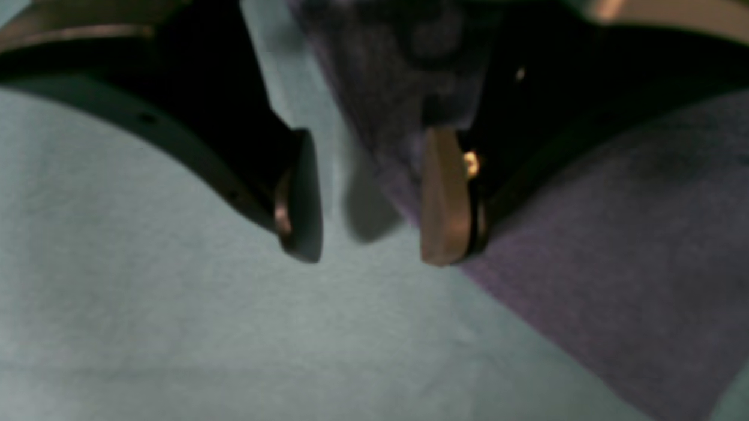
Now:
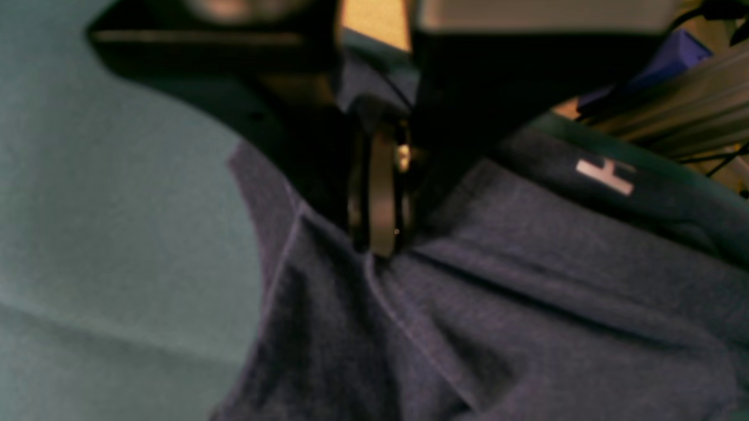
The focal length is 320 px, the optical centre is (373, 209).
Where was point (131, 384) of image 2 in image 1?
out of view
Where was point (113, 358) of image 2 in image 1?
out of view
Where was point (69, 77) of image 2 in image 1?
out of view
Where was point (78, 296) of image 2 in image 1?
out of view
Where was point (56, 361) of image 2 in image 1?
out of view
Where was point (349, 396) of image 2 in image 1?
out of view
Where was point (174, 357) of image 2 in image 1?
out of view
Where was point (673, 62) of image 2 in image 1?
out of view
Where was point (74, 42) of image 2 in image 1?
out of view
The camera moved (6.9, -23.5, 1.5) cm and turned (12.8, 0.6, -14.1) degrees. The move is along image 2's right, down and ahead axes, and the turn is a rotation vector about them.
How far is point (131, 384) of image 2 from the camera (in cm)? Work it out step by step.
Same point in image 1: out of view, so can't triangulate
Estimated depth: about 13.9 cm
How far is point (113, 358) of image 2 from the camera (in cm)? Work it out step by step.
Same point in image 1: out of view, so can't triangulate
Estimated depth: about 13.9 cm
